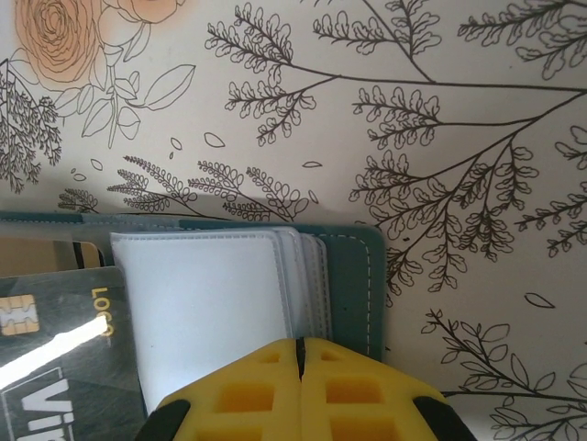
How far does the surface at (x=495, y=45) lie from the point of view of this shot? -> The distance between the lens and the surface at (x=495, y=45) is 7.0 cm.
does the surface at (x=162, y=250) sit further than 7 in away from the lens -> No
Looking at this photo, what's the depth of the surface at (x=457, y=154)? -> The surface at (x=457, y=154) lies at roughly 7.6 cm from the camera.
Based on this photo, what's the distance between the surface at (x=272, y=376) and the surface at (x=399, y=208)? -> The vector from the surface at (x=272, y=376) to the surface at (x=399, y=208) has a length of 4.6 cm.
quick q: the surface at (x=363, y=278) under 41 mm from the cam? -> No
